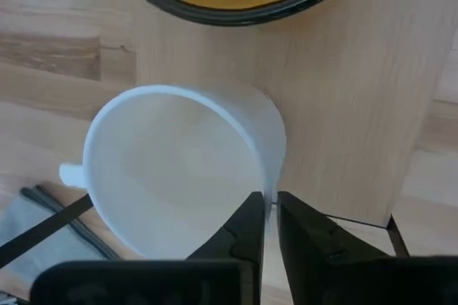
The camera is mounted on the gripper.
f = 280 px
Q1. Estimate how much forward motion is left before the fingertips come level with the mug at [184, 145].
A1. roughly 5.6 centimeters

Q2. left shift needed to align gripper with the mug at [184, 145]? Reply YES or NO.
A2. YES

